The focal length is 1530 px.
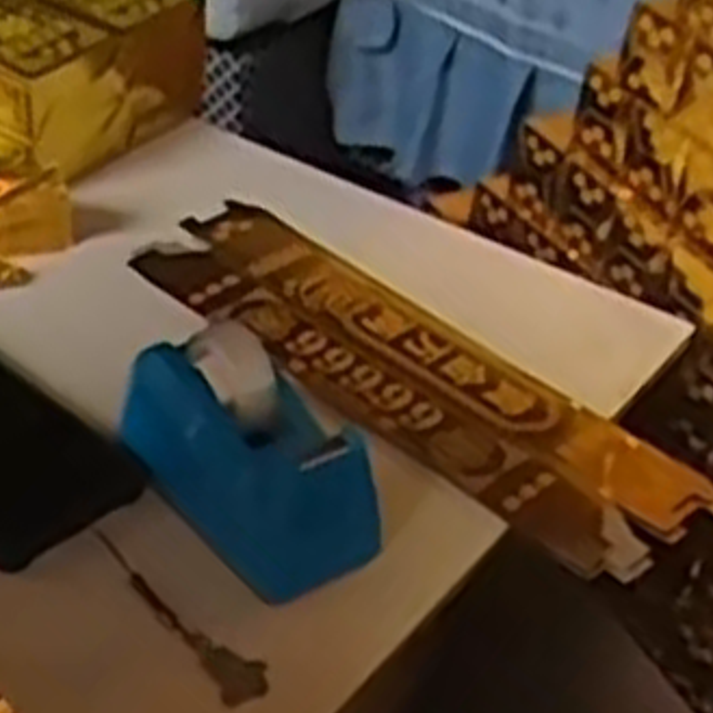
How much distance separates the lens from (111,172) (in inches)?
32.47

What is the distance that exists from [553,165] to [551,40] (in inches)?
25.72

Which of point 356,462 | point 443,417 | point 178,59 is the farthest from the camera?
point 178,59

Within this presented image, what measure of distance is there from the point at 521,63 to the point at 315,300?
2.632 ft

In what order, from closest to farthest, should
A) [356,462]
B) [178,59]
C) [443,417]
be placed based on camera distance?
[356,462]
[443,417]
[178,59]

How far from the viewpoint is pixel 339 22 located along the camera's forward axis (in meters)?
1.60

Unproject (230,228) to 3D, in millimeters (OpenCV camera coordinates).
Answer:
(-63, -64, 770)

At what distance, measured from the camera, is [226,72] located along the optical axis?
5.015 ft

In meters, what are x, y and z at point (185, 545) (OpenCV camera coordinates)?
(-0.066, 0.073, 0.582)

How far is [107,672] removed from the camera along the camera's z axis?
0.52 m

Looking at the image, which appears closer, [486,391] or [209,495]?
[209,495]

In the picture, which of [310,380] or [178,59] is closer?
[310,380]

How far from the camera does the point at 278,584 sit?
565 mm

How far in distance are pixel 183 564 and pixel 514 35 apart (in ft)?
3.30

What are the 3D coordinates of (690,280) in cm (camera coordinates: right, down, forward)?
(16.1, -3.6, 76.0)

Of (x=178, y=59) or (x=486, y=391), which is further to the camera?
(x=178, y=59)

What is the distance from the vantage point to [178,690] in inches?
20.67

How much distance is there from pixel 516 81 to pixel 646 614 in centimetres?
81.7

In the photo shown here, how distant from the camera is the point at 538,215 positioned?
2.777 feet

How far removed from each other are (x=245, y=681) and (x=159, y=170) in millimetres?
370

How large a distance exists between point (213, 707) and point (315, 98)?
116.4 cm

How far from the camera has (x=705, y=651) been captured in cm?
73.2

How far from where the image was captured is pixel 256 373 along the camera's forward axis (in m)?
0.58
